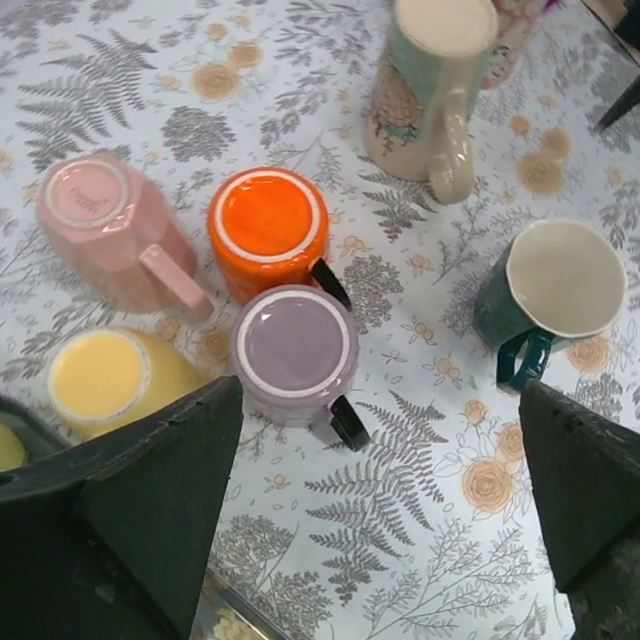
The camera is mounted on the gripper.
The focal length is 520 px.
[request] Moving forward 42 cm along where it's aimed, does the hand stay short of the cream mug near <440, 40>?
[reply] No
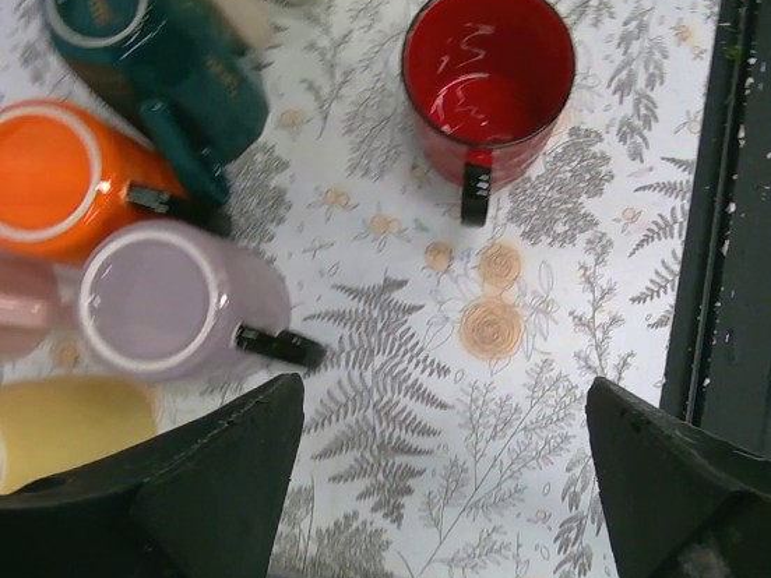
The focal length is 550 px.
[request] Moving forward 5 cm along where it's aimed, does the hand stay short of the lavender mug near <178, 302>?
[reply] Yes
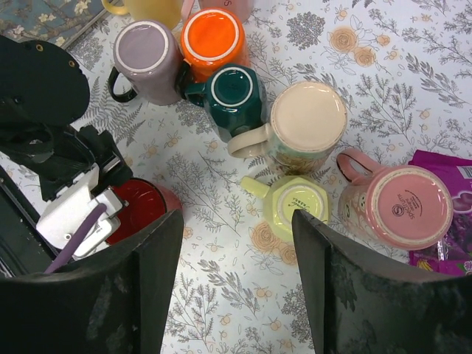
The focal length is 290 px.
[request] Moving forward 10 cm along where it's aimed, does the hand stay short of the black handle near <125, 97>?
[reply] Yes
